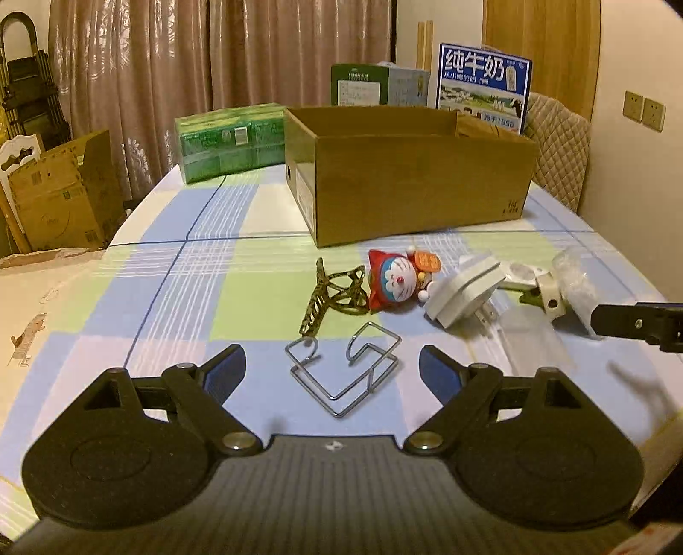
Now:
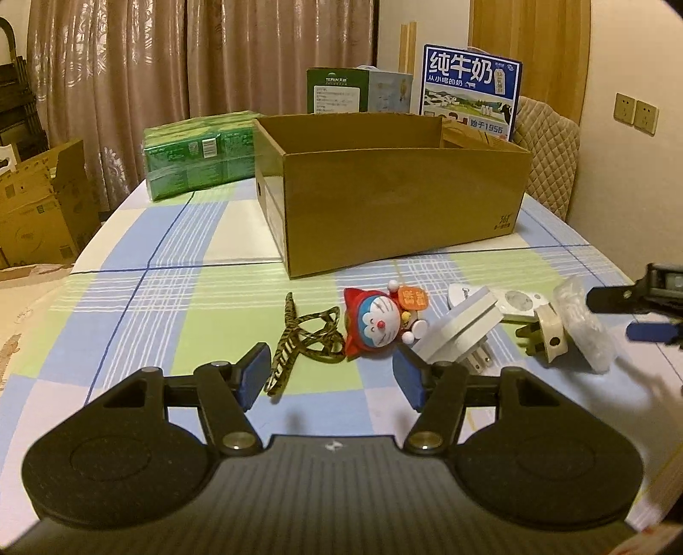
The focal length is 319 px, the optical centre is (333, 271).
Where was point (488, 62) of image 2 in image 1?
[500, 60]
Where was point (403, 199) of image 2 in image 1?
[419, 180]
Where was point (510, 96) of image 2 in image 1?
[521, 92]
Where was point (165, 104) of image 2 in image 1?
[188, 98]
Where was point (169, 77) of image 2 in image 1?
[192, 71]
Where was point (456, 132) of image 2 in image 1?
[469, 125]
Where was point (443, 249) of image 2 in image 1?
[456, 229]
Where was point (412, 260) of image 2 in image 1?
[427, 236]
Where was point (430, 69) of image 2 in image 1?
[446, 66]
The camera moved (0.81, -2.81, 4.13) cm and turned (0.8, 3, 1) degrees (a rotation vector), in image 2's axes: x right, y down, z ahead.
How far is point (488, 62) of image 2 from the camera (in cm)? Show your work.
Match in image 1: (500, 60)
Lens distortion: too large to triangulate
Depth by eye ≈ 52.0 cm
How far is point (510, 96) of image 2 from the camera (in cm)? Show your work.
Match in image 1: (521, 92)
Lens distortion: too large to triangulate
Depth by eye ≈ 53.8 cm
